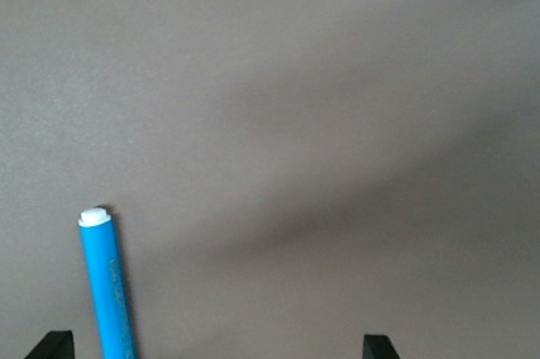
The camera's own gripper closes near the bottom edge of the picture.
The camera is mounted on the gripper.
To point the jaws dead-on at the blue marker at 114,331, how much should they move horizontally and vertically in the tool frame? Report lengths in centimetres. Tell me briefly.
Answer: You'd move 5.9 centimetres to the left and 3.1 centimetres down.
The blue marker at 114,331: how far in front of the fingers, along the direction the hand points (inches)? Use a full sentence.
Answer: Moving straight along its axis, the tool tip reaches the level of the blue marker at 114,331 after 3.0 inches.
